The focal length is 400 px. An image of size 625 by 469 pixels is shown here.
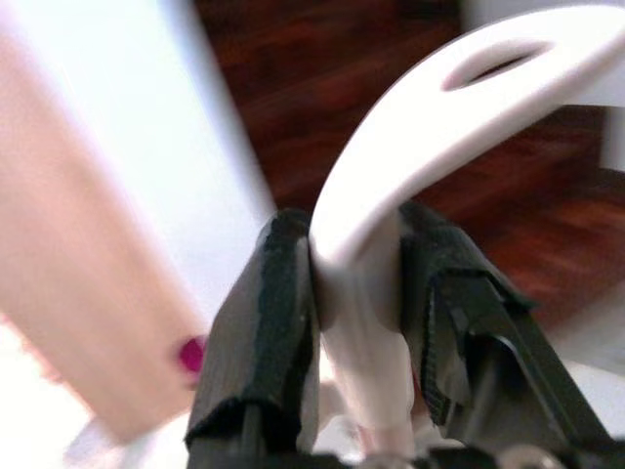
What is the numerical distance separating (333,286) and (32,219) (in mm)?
954

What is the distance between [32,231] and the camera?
0.830 metres

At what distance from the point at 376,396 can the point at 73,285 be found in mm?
963

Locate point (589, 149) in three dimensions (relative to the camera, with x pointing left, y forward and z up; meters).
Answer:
(-0.639, 0.910, 0.181)

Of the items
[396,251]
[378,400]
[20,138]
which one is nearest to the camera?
[396,251]

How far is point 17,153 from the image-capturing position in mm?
799

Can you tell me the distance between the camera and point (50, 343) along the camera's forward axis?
0.901 metres

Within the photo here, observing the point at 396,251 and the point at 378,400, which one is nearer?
the point at 396,251

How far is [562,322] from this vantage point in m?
0.828

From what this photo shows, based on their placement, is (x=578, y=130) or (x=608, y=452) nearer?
(x=608, y=452)

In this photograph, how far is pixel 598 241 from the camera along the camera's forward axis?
2.934 ft

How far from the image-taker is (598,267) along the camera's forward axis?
85.4cm

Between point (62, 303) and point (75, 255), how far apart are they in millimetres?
118

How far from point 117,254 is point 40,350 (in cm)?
28.4

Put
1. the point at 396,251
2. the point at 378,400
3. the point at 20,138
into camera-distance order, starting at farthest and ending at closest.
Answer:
the point at 20,138 → the point at 378,400 → the point at 396,251

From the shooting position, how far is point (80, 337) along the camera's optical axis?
3.012 feet

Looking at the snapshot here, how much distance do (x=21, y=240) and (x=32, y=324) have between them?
19.5cm

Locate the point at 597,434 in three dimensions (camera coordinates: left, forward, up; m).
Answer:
(-0.051, 0.071, -0.037)

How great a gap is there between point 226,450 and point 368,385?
0.034 m

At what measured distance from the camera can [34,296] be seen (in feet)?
2.831

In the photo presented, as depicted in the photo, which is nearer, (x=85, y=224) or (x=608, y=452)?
(x=608, y=452)

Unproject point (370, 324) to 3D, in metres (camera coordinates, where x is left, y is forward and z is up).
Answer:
(-0.012, 0.082, -0.020)

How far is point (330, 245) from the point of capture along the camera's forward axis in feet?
0.231
